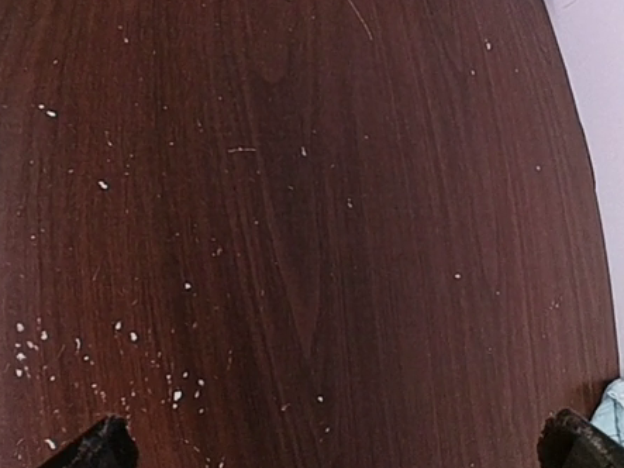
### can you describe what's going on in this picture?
a dark brown wood-grain surface fills most of the view, with lots of small white crumbs or specks scattered over it, thickest toward the lower left. a bit of something pale blue, probably cloth, pokes in at the right edge, and a pale area shows past the surface at the upper right. dark gripper tips show in the bottom corners.

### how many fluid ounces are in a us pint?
there are 16 us fluid ounces in a us pint.

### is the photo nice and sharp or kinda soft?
it's a bit soft and grainy, though small details can still be made out.

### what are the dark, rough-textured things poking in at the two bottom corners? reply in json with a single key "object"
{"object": "gripper fingertips"}

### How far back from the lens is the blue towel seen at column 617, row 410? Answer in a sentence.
The distance between the lens and the blue towel seen at column 617, row 410 is 44.1 centimeters.

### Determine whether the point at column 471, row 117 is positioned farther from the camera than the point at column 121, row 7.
yep

